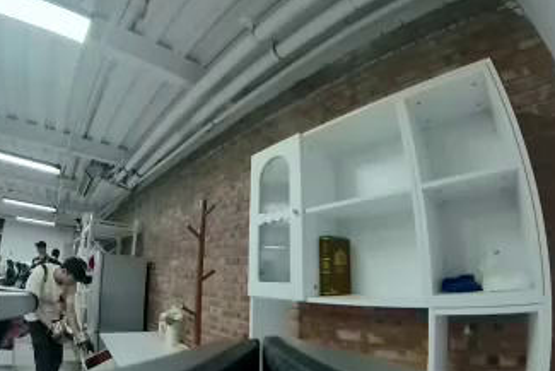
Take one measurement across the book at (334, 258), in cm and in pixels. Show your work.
True span: about 22.8 cm
Endpoints: (334, 236), (334, 296)
Span in pixels = 296 - 236 = 60 px
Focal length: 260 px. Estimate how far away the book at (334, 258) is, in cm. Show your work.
Distance = focal length * true span / span in pixels = 260 * 22.8 / 60 = 98.8 cm
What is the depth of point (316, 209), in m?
0.904
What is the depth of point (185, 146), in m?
2.304
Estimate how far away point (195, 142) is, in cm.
242.1
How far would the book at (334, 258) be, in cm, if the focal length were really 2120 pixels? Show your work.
Distance = focal length * true span / span in pixels = 2120 * 22.8 / 60 = 805.6 cm
